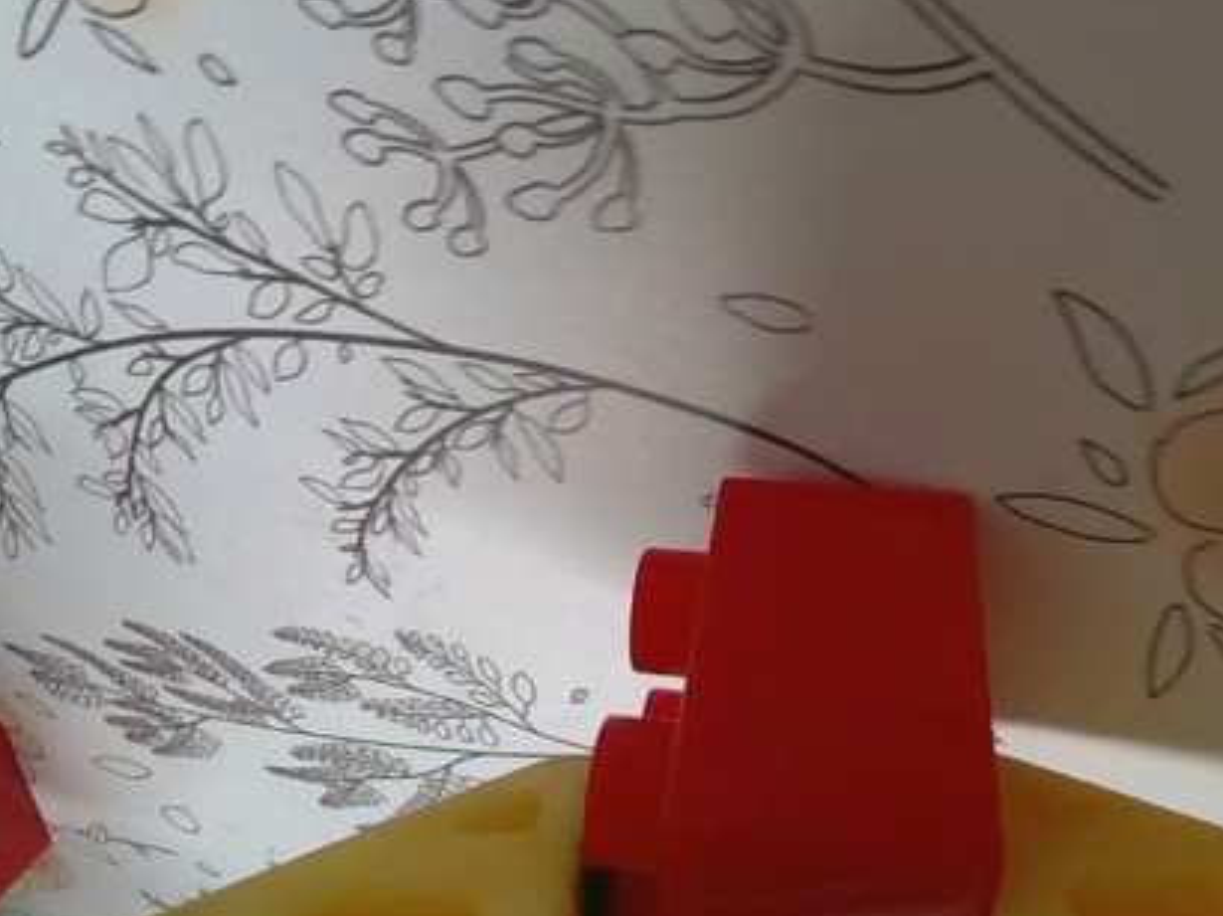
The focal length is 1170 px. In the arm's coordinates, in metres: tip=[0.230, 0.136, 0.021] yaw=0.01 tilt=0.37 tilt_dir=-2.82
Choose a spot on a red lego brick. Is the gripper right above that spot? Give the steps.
Red lego brick: pixel (794, 827)
Where the gripper would land: (775, 806)
Gap right in the image ≈ 0.007 m
Gap up in the image ≈ 0.020 m
Image right, in the arm's axes = (cos(yaw), sin(yaw)) = (cos(0.01), sin(0.01)) = (1.000, 0.010)
Image up, in the arm's axes = (-sin(yaw), cos(yaw)) = (-0.010, 1.000)
Move = gap right · image right + gap up · image up = 0.007 · (1.000, 0.010) + 0.020 · (-0.010, 1.000) = (0.007, 0.020) m
Target = tip + move = (0.230, 0.136) + (0.007, 0.020) = (0.237, 0.156) m
Distance to move = √(0.007² + 0.020²) = 0.021 m
Lined up (within 0.02 m)? 0.021 ≥ 0.02, so no
